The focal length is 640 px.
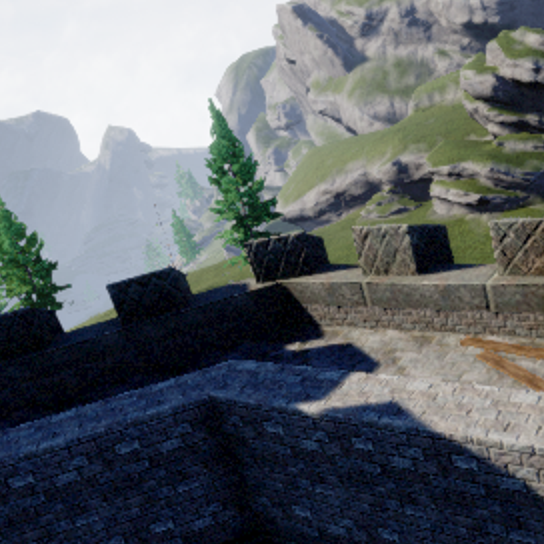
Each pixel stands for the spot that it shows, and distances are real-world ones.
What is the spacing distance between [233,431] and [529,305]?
17.1 feet

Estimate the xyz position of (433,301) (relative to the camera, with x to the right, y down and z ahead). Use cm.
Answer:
(302, 54, 1155)

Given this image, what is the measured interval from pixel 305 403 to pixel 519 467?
3111 millimetres

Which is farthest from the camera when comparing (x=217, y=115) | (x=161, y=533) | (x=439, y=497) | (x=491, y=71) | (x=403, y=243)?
(x=491, y=71)

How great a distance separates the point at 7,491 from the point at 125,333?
435 cm

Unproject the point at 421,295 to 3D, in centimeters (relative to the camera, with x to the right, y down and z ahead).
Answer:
(282, 43, 1168)

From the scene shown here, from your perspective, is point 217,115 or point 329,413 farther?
point 217,115

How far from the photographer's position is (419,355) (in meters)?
11.2

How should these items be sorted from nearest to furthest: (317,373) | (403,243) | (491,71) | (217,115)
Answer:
1. (317,373)
2. (403,243)
3. (217,115)
4. (491,71)

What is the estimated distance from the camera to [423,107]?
76.0 m

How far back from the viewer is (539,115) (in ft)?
196

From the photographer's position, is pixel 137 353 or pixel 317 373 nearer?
pixel 317 373

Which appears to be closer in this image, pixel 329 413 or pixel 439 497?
pixel 439 497

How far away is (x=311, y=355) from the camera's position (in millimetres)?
12633

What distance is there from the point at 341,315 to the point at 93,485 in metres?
5.48

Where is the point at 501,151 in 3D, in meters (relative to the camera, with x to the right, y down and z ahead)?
(22.48, -11.89, 59.44)

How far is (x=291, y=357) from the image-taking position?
12.9 m

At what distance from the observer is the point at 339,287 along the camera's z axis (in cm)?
1299

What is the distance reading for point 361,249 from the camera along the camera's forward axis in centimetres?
1261

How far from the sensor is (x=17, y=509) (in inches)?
411

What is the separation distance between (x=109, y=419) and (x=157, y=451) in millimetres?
851

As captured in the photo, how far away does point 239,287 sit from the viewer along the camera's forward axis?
1453cm

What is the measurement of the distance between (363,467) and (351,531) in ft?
4.49
